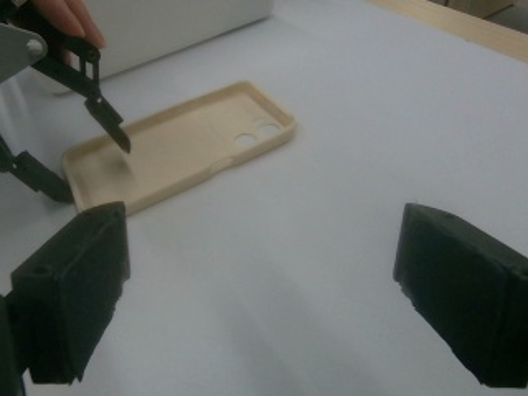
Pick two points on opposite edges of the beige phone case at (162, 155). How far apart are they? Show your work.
Real span ≈ 16.8 cm
Opposite edges: (73, 192), (279, 108)
Apparent span = √((279 − 73)² + (192 − 108)²) = 222 px
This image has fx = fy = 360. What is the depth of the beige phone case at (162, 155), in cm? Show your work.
Distance = focal length × real span ÷ apparent span = 360 × 16.8 ÷ 222 = 27.2 cm
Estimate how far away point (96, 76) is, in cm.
22.6
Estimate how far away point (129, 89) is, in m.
0.334
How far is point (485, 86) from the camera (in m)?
0.296
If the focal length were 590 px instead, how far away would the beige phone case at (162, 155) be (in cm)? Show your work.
Distance = focal length × real span ÷ apparent span = 590 × 16.8 ÷ 222 = 44.6 cm
